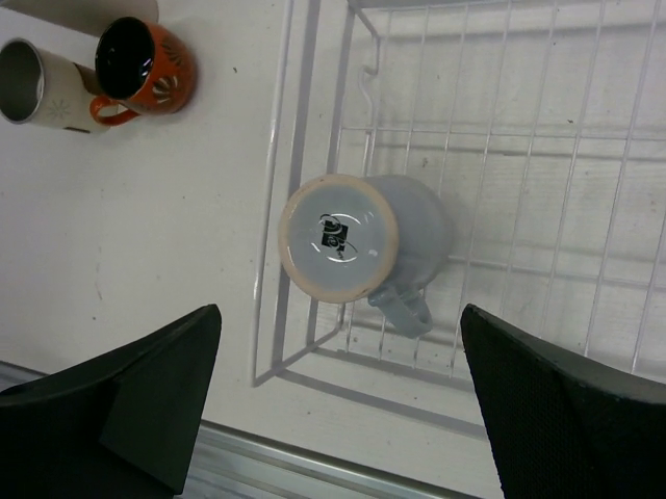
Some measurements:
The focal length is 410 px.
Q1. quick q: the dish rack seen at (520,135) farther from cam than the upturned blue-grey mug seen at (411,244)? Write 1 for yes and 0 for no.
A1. 1

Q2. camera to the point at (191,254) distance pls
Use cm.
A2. approximately 42.0 cm

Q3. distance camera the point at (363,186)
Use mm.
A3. approximately 197 mm

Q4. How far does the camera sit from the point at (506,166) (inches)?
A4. approximately 11.9 in

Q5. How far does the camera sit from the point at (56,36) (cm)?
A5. approximately 47.0 cm

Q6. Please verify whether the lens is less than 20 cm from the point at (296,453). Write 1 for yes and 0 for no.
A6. 0

